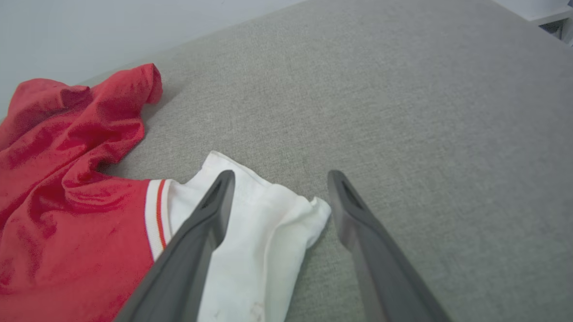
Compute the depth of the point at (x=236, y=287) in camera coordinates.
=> 13.1 cm.
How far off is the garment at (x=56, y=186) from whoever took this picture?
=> 18.1 cm.
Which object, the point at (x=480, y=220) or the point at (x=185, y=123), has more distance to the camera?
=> The point at (x=185, y=123).
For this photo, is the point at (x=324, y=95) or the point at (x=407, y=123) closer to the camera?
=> The point at (x=407, y=123).
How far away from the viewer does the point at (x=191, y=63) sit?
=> 29.6 cm.
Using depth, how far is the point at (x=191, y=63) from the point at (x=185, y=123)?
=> 11.8 cm.
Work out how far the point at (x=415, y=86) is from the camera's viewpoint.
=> 19.6 cm.
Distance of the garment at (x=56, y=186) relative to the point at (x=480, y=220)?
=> 30.5 cm.
